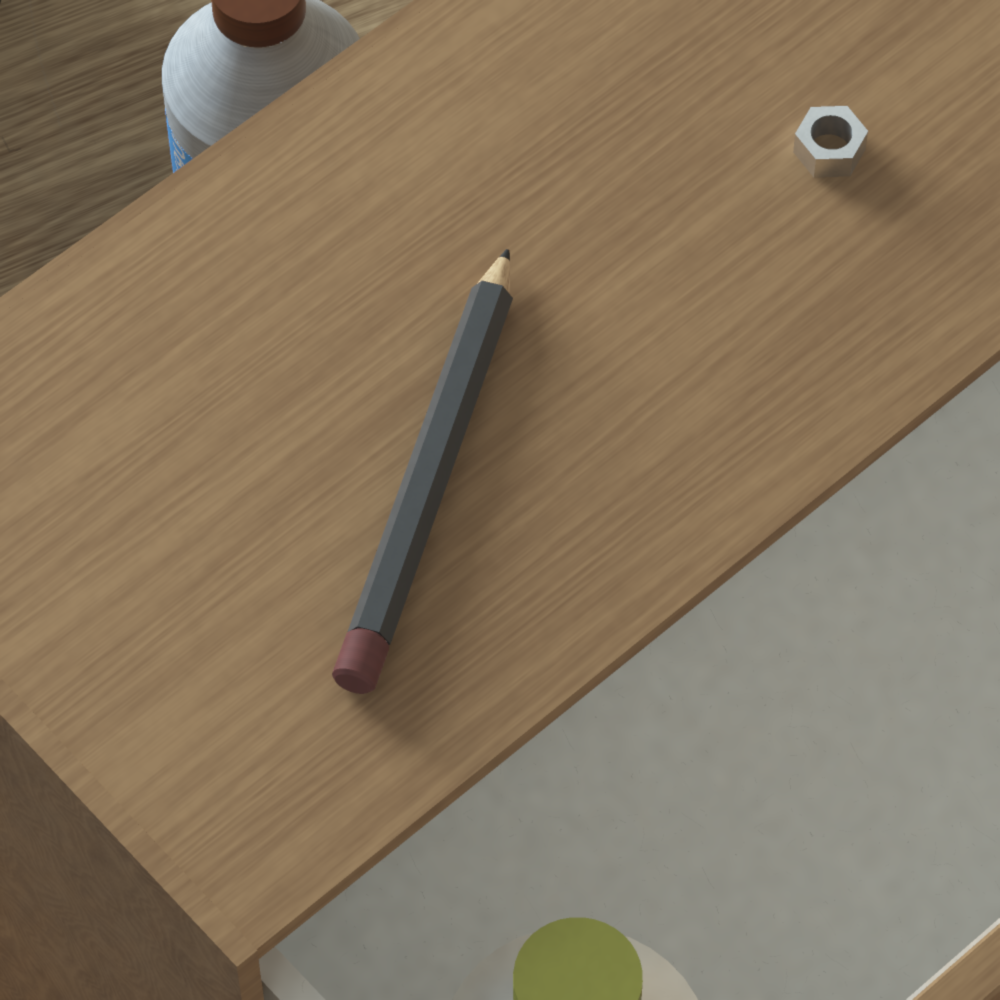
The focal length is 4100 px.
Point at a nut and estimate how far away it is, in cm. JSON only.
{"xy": [830, 125], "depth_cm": 104.3}
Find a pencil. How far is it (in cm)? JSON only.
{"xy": [424, 482], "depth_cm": 98.4}
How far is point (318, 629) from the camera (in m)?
0.976
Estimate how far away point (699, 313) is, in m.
1.020
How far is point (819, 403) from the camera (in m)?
1.007
